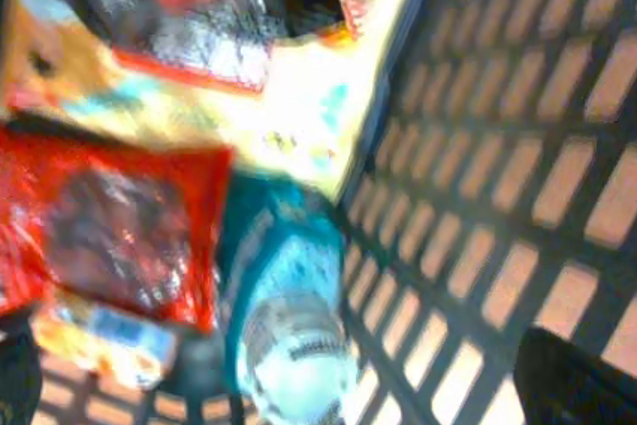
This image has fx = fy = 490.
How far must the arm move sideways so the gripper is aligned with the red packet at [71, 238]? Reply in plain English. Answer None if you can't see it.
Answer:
Best guess: 113 mm left.
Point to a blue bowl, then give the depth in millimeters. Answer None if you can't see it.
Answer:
None
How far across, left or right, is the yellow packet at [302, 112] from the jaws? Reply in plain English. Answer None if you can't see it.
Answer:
12 mm right to line up with the yellow packet at [302, 112].
